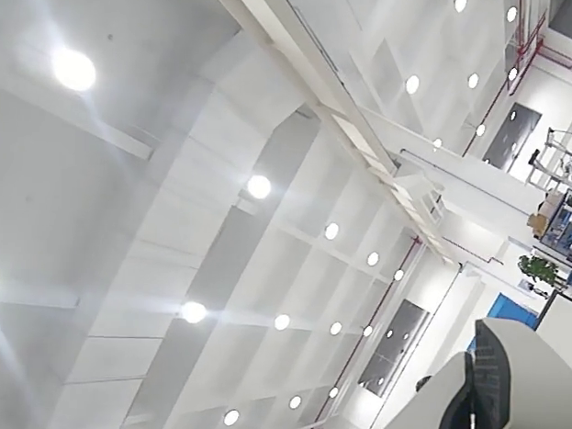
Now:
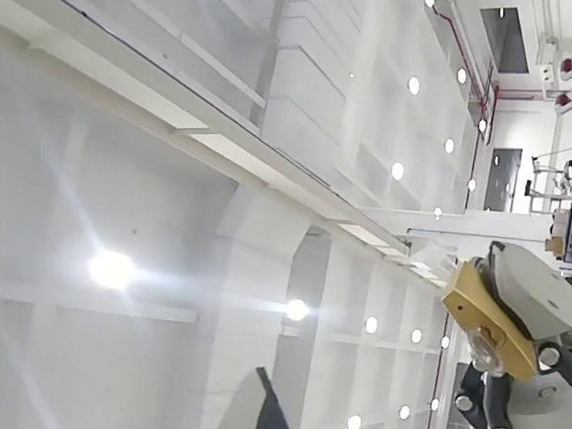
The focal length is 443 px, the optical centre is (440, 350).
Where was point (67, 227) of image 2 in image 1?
[37, 4]
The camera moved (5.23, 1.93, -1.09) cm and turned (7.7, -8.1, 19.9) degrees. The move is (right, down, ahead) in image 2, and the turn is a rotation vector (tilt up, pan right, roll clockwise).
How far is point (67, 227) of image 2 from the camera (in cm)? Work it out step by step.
Same point in image 1: (37, 4)
Lens distortion: too large to triangulate
Depth by eye ~ 304.7 cm
